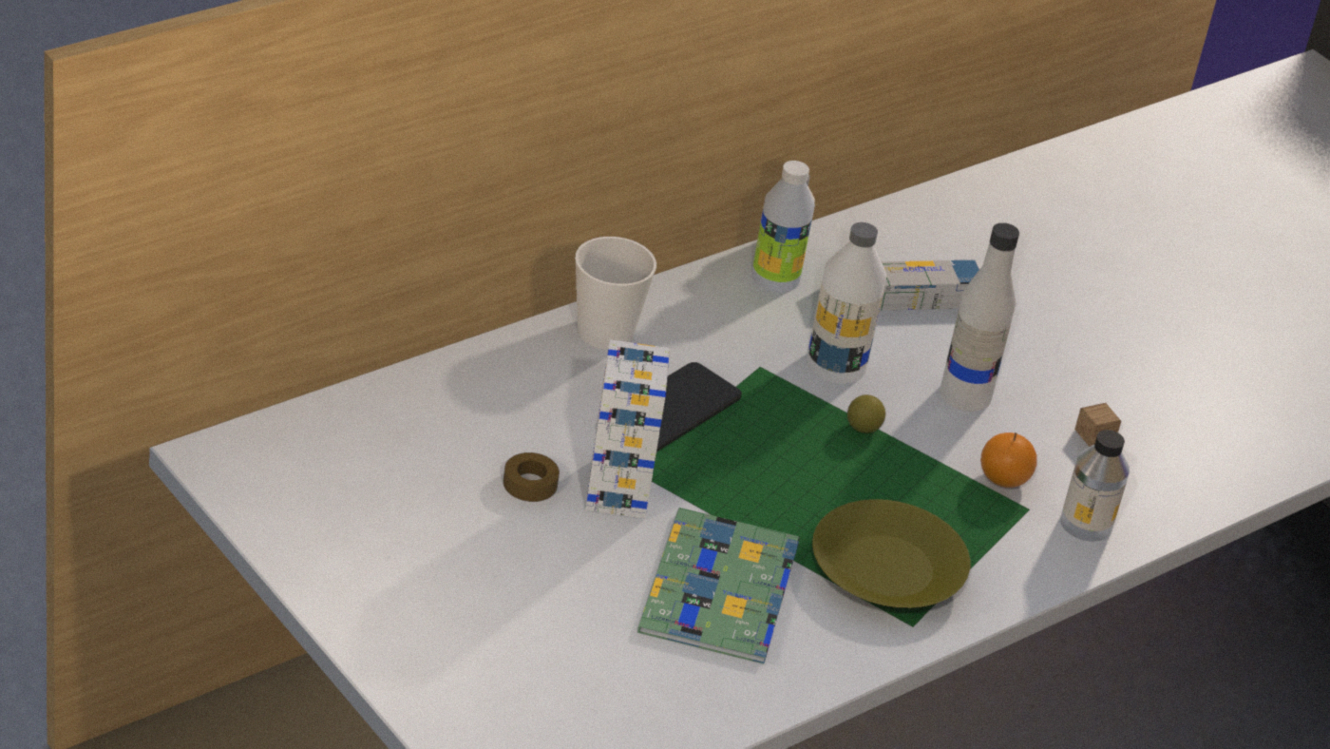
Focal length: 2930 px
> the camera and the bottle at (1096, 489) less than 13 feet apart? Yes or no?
Yes.
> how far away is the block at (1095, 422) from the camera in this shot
About 10.7 feet.
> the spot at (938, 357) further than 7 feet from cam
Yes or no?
Yes.
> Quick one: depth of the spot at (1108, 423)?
About 10.7 feet.
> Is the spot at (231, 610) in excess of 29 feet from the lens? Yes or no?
No.
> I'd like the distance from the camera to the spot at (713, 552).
About 10.0 feet.
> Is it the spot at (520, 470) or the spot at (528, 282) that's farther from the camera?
The spot at (528, 282).
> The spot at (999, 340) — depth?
About 10.7 feet.
